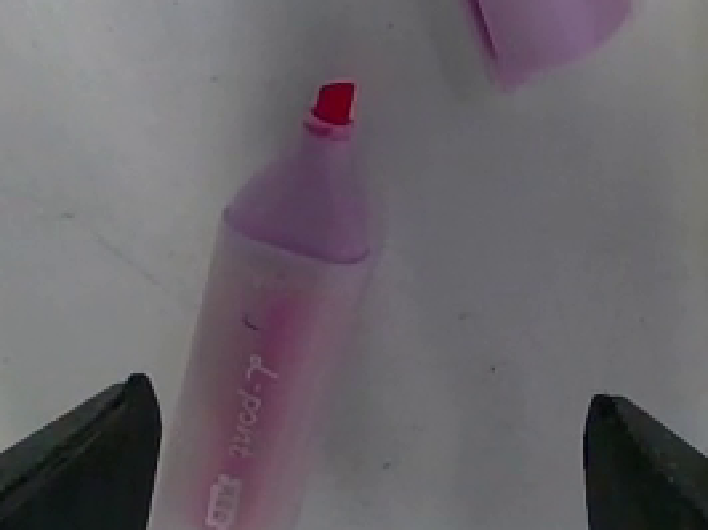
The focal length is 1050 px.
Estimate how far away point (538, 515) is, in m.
0.198
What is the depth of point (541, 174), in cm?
16.3
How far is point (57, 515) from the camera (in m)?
0.108
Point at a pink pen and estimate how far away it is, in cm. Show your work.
Position in the image: (294, 249)
Endpoints: (200, 317), (342, 352)
Apparent size = sqrt((342 - 200)^2 + (352 - 317)^2) = 146 px
Physical size: about 2.5 cm
Depth = focal length * physical size / apparent size = 1050 * 2.5 / 146 = 18.0 cm
